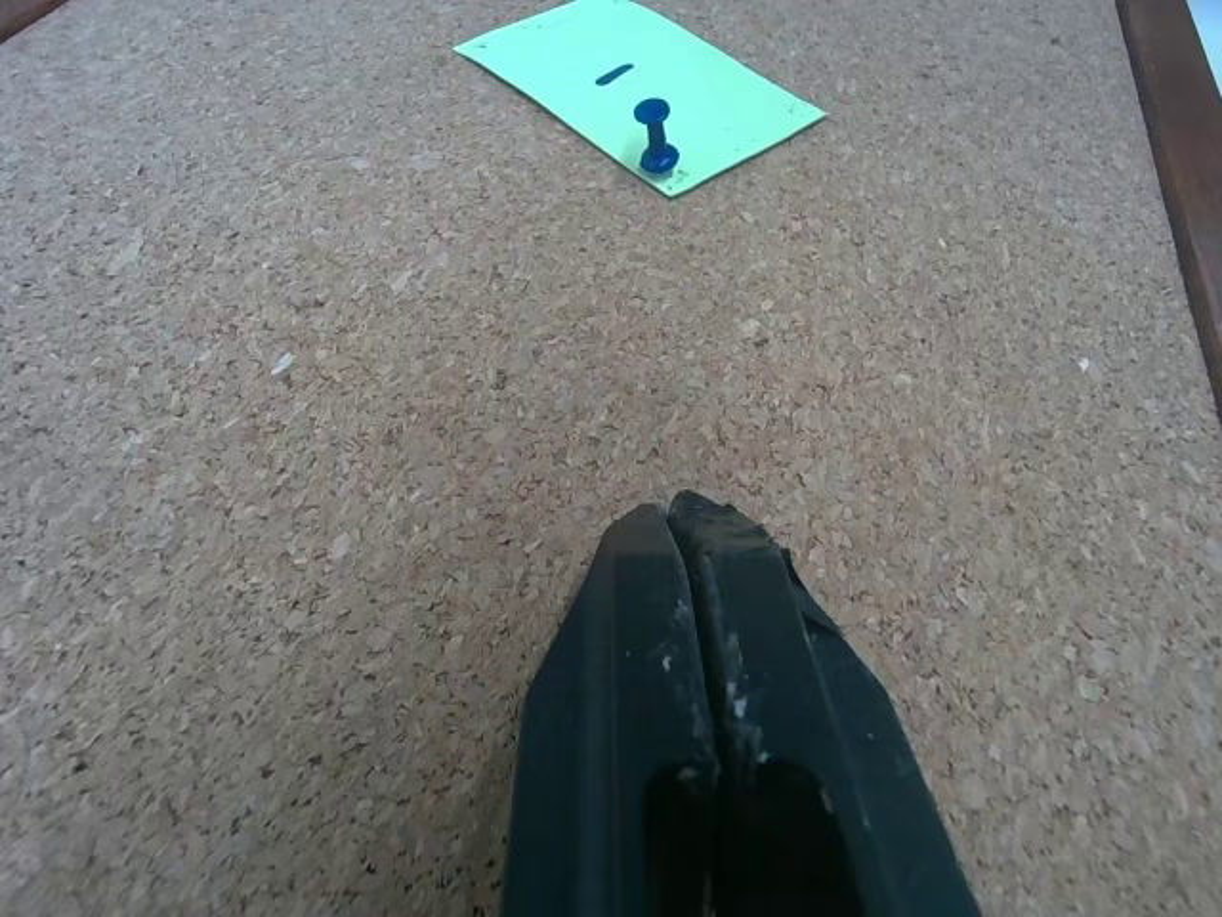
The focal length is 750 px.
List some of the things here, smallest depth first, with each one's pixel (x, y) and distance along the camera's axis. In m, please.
1. blue push pin: [659, 157]; 0.150 m
2. green paper note: [589, 62]; 0.177 m

